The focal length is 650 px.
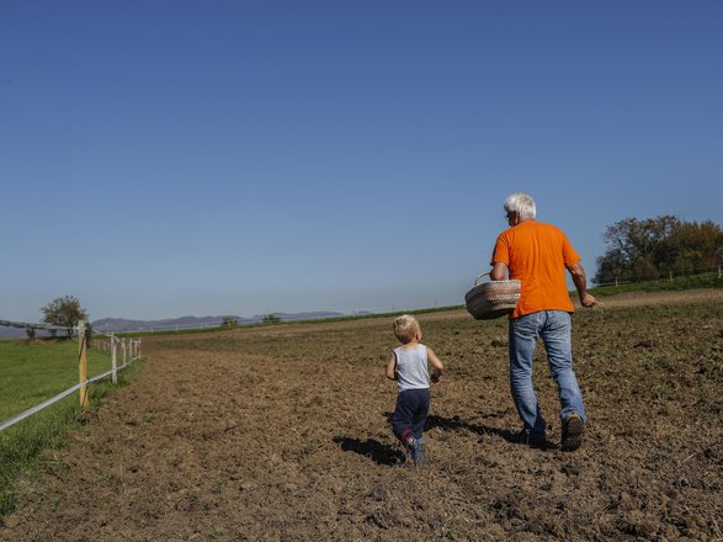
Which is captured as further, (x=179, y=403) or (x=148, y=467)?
(x=179, y=403)

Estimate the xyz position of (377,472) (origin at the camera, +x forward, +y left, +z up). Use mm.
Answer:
(5260, -130, -1629)

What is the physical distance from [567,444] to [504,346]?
979 cm

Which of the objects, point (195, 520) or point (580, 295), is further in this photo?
point (580, 295)

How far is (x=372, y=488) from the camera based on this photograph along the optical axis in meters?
4.78

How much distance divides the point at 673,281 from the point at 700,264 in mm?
25288

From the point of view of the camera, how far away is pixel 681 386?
308 inches

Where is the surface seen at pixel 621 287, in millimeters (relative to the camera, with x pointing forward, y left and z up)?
(47896, -19202, -1237)

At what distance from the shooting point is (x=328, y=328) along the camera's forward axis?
50435 mm

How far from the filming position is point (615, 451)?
5279 mm

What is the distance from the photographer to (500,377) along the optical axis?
34.6ft

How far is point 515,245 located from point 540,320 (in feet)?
2.23

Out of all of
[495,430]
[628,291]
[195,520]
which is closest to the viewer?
[195,520]

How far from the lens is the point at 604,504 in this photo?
4105 mm

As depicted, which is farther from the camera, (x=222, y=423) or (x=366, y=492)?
(x=222, y=423)

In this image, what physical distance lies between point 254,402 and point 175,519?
5322 millimetres

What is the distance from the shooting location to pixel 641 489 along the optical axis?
14.0ft

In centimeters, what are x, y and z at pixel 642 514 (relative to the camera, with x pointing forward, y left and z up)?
(385, -167, -145)

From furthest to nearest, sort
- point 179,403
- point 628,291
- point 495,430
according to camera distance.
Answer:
point 628,291 > point 179,403 > point 495,430

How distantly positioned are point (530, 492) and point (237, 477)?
2415mm

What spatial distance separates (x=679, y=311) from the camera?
63.0 ft

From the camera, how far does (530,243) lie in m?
5.63

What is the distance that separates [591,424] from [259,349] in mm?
22357
